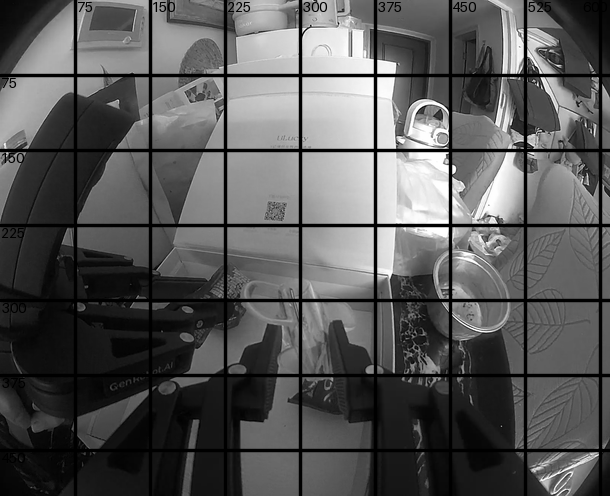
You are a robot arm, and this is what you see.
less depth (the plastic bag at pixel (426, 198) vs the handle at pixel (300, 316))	The handle
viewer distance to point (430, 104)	284 millimeters
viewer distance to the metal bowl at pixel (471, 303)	224 millimeters
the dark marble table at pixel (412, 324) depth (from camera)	219 millimeters
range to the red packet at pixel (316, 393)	152 millimeters
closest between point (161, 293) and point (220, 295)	Point (161, 293)
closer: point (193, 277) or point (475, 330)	Point (475, 330)
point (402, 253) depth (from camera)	225 millimeters
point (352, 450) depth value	135 millimeters
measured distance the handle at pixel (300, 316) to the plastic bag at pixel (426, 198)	176 millimeters
